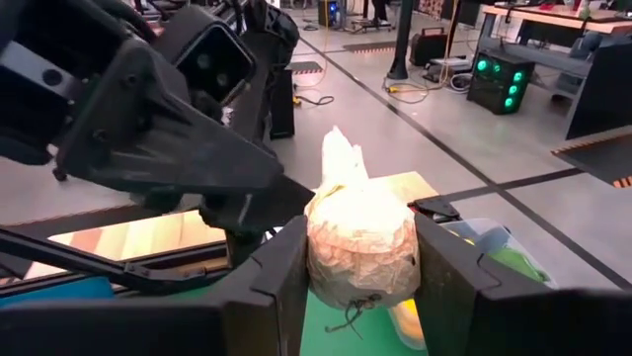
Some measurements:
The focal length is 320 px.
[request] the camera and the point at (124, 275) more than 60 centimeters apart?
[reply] No.
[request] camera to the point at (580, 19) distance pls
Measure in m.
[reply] About 2.529 meters.
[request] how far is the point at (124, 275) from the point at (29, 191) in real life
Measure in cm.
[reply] About 231.9 centimeters.
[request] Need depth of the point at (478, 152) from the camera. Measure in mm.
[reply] About 2527 millimeters.
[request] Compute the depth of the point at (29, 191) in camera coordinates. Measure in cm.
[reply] About 208.4 centimeters.
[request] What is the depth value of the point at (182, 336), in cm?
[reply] About 3.8 centimeters.
